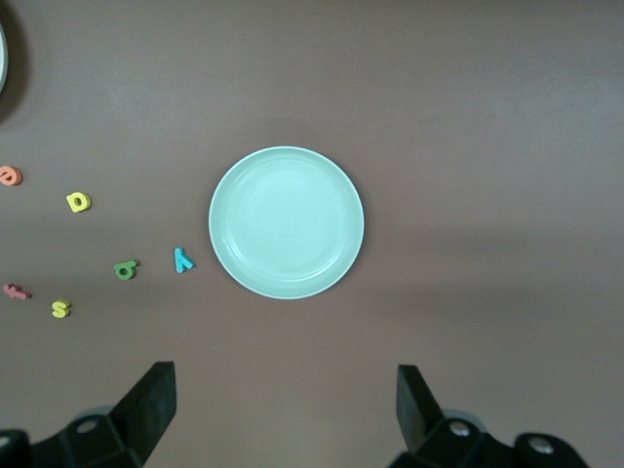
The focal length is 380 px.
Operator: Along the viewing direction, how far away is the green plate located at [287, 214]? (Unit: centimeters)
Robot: 50.0 centimetres.
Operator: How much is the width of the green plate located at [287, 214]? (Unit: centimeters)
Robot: 19.7 centimetres.
